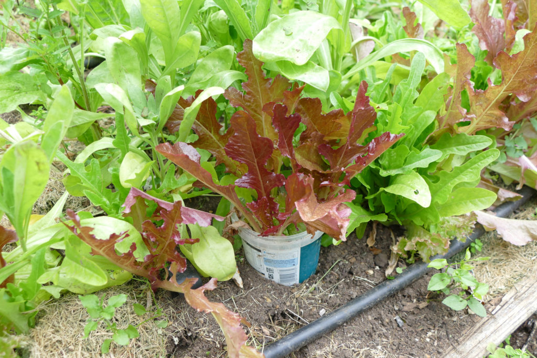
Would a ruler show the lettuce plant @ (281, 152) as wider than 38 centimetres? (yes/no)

no

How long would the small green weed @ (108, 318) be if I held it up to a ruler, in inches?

4.2 inches

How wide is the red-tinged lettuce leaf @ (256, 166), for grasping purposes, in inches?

2.2 inches

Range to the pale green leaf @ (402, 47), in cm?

79.9 centimetres

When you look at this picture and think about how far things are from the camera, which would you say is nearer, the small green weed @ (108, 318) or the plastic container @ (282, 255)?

the small green weed

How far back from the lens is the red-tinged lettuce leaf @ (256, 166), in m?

0.679 metres

